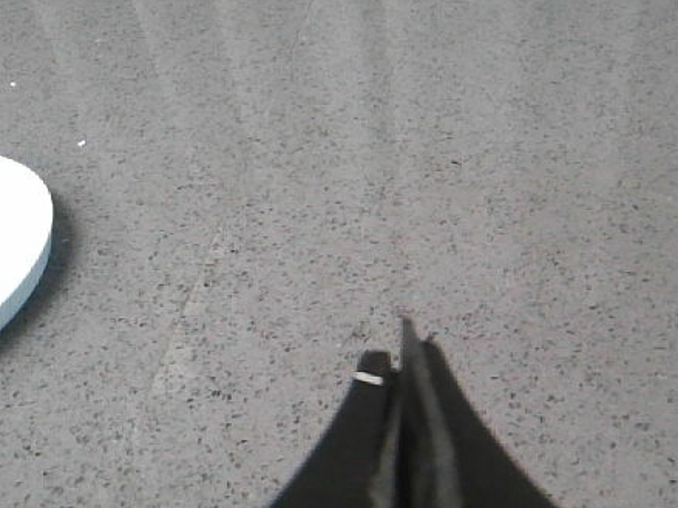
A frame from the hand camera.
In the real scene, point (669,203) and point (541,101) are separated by 115 millimeters, point to point.
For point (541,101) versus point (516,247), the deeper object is point (541,101).
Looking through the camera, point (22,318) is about 373 millimeters away.
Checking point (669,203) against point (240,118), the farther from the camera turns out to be point (240,118).
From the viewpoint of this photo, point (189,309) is 362 millimeters away.
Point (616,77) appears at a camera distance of 469 millimeters.
